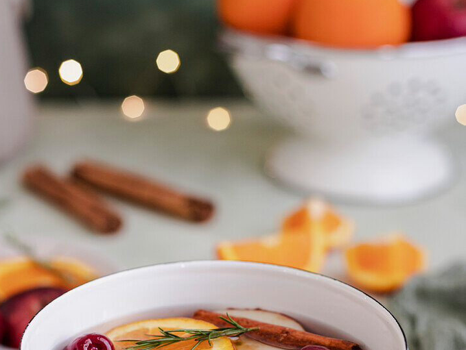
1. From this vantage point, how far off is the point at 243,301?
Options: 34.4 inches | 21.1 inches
21.1 inches
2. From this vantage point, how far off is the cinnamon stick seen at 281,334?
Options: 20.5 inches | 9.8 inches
20.5 inches
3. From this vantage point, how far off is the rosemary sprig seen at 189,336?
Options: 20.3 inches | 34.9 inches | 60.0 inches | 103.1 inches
20.3 inches
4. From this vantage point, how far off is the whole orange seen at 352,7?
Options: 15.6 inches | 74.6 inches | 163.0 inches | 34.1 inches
34.1 inches
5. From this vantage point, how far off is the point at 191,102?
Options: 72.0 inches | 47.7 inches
47.7 inches
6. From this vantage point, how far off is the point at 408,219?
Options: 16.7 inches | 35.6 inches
35.6 inches
